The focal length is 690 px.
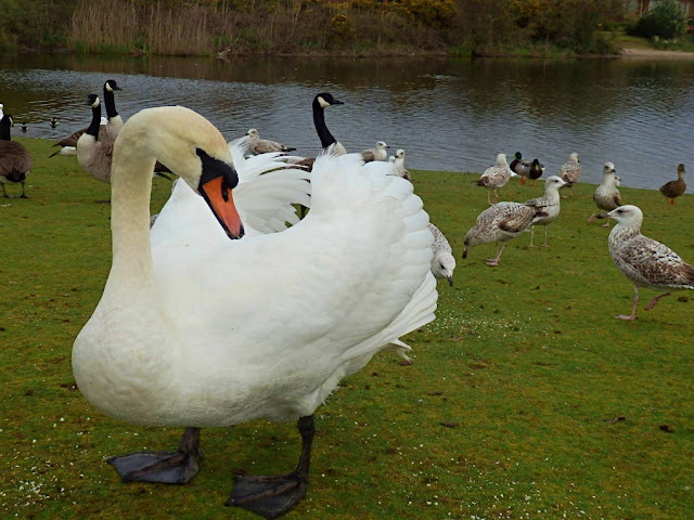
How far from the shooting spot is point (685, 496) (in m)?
4.12

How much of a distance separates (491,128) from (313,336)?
2670 cm

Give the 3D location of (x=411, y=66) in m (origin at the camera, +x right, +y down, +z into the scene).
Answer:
(4.55, -13.66, 48.72)

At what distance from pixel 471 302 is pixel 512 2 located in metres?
58.2

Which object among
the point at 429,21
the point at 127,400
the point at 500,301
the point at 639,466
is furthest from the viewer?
the point at 429,21

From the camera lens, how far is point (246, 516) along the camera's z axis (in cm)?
371

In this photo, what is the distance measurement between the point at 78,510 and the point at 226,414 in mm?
961

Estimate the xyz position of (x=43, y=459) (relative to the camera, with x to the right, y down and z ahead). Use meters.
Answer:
(-1.73, 1.14, 3.95)

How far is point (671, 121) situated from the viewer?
31422 mm

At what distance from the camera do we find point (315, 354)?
11.8 feet

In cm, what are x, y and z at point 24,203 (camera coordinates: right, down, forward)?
(-518, -91, 1109)

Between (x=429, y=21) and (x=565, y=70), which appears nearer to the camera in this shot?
(x=565, y=70)

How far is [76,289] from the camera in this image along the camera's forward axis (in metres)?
7.00

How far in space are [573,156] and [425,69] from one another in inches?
1237

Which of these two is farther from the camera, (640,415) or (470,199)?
(470,199)

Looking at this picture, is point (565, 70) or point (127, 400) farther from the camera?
point (565, 70)

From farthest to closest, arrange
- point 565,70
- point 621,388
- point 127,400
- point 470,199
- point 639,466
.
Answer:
point 565,70 > point 470,199 > point 621,388 > point 639,466 > point 127,400

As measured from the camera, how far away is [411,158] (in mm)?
22547

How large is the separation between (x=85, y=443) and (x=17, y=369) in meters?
1.18

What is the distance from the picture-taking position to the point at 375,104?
1296 inches

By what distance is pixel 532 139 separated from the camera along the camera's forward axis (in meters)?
27.0

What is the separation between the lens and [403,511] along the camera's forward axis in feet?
12.4

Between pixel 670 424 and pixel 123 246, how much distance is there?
157 inches
